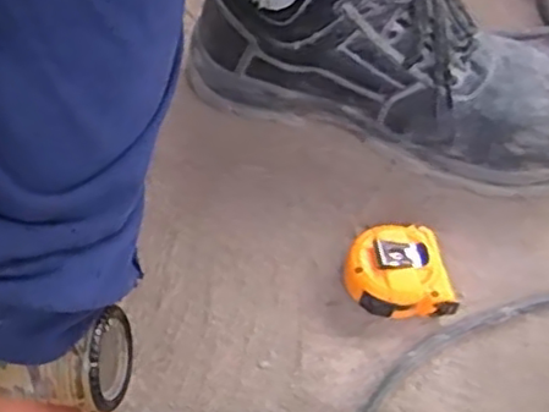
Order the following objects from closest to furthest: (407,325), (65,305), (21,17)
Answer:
1. (21,17)
2. (65,305)
3. (407,325)

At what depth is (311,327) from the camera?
48.0 centimetres

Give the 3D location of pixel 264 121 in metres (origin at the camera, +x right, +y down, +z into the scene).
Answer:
(-0.009, -0.063, 0.579)

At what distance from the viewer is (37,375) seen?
1.000ft

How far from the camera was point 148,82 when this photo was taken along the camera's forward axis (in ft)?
0.826

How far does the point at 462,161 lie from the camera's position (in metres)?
0.535

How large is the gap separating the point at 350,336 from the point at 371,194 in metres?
0.110

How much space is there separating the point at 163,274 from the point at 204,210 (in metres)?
0.063

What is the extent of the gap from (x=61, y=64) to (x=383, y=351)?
0.307 meters

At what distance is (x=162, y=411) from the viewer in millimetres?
435

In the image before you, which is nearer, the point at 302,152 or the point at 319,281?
the point at 319,281

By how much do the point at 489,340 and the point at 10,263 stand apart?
317mm

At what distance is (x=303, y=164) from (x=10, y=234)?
319mm

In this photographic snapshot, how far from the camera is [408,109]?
1.695 ft

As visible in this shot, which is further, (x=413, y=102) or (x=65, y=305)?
(x=413, y=102)

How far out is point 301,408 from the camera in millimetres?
445

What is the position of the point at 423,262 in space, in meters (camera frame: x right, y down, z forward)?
(0.090, 0.035, 0.485)

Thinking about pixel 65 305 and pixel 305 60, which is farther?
pixel 305 60

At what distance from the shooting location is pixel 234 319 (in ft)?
1.570

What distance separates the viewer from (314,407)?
446mm

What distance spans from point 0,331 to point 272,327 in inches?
8.40

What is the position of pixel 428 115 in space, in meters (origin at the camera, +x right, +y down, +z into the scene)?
(0.097, -0.058, 0.515)

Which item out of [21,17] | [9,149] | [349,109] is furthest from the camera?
[349,109]
